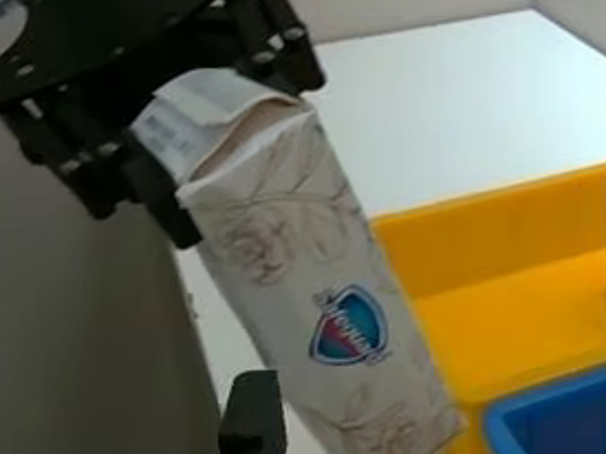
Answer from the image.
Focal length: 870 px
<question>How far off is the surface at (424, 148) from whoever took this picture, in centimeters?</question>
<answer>81 centimeters</answer>
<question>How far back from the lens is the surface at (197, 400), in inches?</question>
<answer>52 inches</answer>
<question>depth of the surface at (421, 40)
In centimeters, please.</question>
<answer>102 centimeters</answer>
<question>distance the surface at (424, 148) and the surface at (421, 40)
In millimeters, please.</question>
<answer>253 millimeters</answer>
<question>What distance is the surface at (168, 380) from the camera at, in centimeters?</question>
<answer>128 centimeters</answer>
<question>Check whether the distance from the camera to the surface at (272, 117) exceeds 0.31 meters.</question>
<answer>no</answer>
